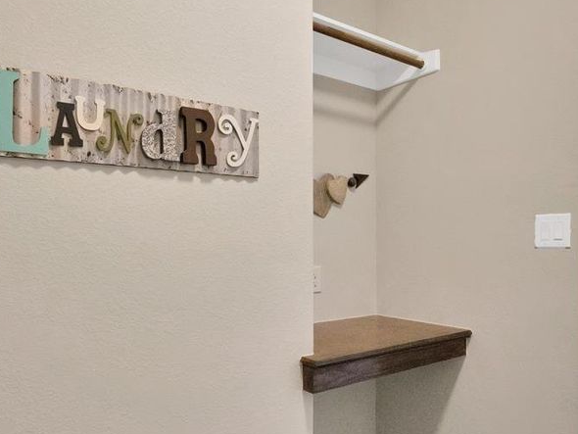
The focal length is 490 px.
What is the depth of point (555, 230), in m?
1.733
